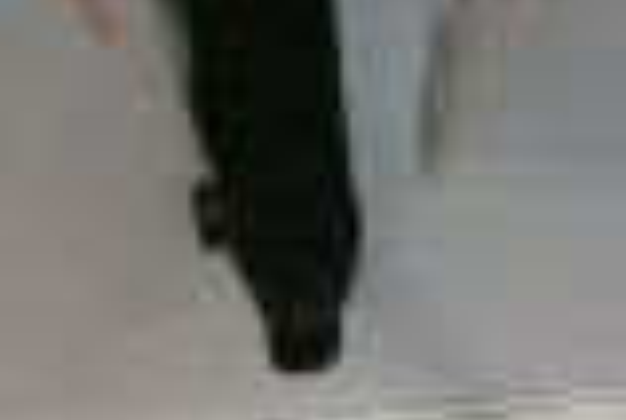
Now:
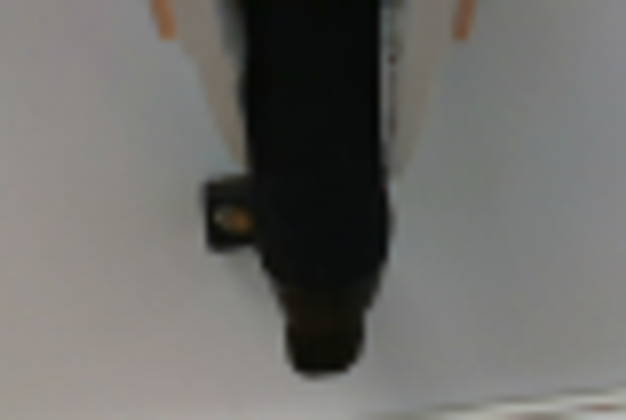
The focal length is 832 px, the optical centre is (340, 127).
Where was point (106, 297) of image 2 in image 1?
out of view
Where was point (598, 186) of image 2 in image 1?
out of view
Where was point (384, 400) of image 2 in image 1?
out of view
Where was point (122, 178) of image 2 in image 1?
out of view
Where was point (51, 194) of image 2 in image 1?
out of view
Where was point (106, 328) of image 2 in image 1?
out of view
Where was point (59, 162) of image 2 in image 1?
out of view
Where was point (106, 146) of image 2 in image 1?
out of view
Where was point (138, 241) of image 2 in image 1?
out of view
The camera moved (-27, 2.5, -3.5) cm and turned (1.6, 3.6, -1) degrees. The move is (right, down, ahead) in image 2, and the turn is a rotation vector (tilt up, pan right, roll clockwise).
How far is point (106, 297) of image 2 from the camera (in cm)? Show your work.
Same point in image 1: out of view, so can't triangulate
Depth by eye ≈ 27.8 cm
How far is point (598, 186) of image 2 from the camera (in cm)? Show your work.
Same point in image 1: out of view, so can't triangulate
Depth by eye ≈ 29.5 cm
